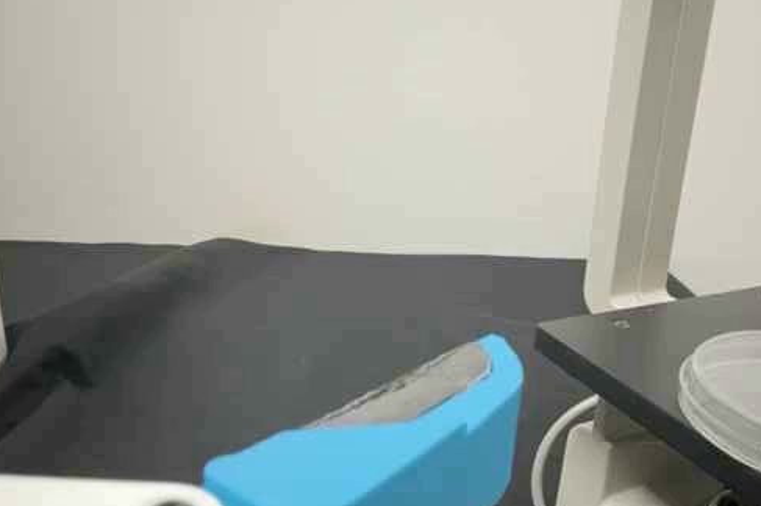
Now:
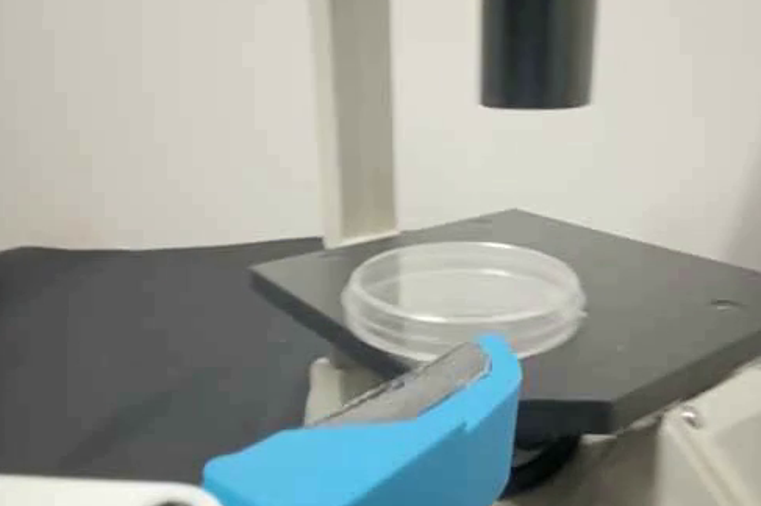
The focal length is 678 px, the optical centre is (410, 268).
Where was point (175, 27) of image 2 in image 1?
[393, 39]
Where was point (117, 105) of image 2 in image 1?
[326, 111]
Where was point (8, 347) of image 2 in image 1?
[218, 340]
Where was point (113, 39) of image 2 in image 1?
[332, 47]
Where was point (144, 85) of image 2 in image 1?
[354, 93]
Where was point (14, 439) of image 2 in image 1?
[233, 440]
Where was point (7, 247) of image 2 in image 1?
[205, 235]
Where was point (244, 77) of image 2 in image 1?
[451, 92]
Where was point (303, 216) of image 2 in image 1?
[487, 236]
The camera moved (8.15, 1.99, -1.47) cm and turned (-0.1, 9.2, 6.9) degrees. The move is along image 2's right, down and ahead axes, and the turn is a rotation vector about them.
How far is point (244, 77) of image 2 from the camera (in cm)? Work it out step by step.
Match in image 1: (451, 92)
Lens distortion: small
Corrected for the turn = (451, 92) rotated by (0.1, -9.2, -6.9) degrees = (320, 93)
Disparity in x = 320 - 244 = 76 px
Pixels from centre = 320 - 410 = -90 px
Depth = (focal length · move right - pixels from centre · move ahead) / disparity = (678 · 8.15 - (-90) · (-1.47)) / 76 = (5525.7 - 132.3) / 76 = 5393.4 / 76 = 71.0 cm
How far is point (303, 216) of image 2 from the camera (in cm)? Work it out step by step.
Match in image 1: (487, 236)
Lens distortion: small
Corrected for the turn = (487, 236) rotated by (0.1, -9.2, -6.9) degrees = (374, 233)
Disparity in x = 374 - 303 = 71 px
Pixels from centre = 374 - 410 = -36 px
Depth = (focal length · move right - pixels from centre · move ahead) / disparity = (678 · 8.15 - (-36) · (-1.47)) / 71 = (5525.7 - 52.92) / 71 = 5472.78 / 71 = 77.1 cm
